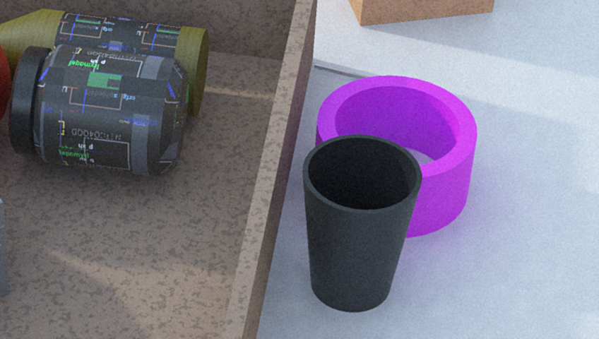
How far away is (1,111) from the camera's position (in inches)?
43.36

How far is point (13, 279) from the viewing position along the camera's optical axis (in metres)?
1.043

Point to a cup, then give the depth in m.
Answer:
(355, 236), 0.993 m

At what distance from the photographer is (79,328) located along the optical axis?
1.017 meters

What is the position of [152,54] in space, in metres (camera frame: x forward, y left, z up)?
(1.125, 0.091, 0.071)

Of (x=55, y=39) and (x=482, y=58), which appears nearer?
(x=55, y=39)

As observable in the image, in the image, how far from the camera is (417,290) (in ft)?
3.475

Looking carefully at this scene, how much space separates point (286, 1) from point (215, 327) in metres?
0.256

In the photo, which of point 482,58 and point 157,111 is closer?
point 157,111

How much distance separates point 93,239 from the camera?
1.072 m

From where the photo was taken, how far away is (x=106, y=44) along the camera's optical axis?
3.700 ft

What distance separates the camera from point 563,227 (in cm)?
110.7

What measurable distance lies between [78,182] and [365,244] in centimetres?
20.7

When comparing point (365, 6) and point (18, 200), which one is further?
point (365, 6)

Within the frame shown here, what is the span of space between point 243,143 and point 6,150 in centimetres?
14.7

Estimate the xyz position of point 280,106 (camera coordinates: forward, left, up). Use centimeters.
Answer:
(106.1, 1.1, 3.7)

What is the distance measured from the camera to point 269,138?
103.8 cm

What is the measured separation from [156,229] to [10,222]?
0.284 ft
